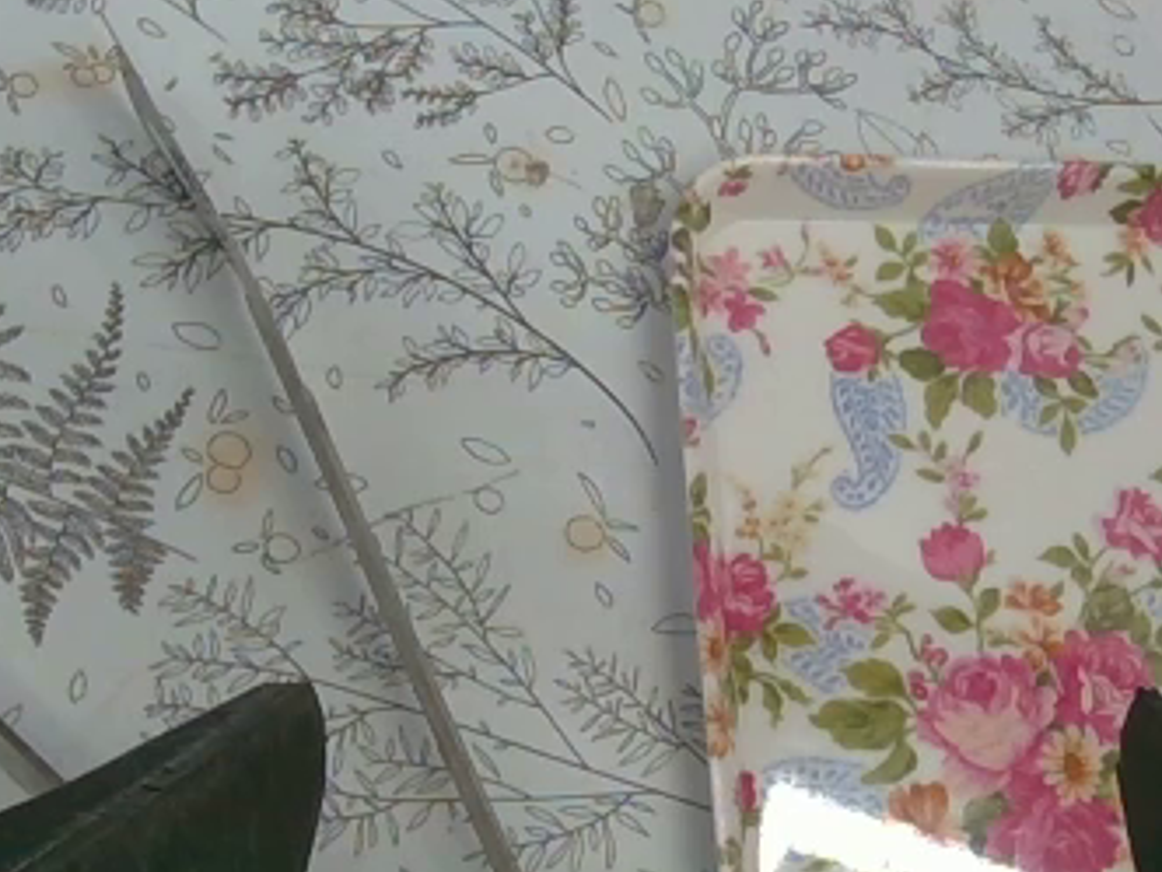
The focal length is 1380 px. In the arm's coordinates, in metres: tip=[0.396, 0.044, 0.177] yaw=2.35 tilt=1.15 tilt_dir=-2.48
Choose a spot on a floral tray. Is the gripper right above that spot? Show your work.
Floral tray: at (1055, 439)
Where the gripper would land: (551, 821)
Error right in the picture: about 0.118 m
Error up in the picture: about 0.094 m
Picture right, in the arm's axes = (cos(yaw), sin(yaw)) = (cos(2.35), sin(2.35)) = (-0.703, 0.711)
Picture up, in the arm's axes = (-sin(yaw), cos(yaw)) = (-0.711, -0.703)
Move = error right * picture right + error up * picture up = 0.118 * (-0.703, 0.711) + 0.094 * (-0.711, -0.703) = (-0.150, 0.018) m
New position = tip + move = (0.396, 0.044) + (-0.150, 0.018) = (0.246, 0.062) m
Distance to move = sqrt((-0.150)^2 + 0.018^2) = 0.151 m
Lined up (within 0.02 m)? 0.151 >= 0.02, so no
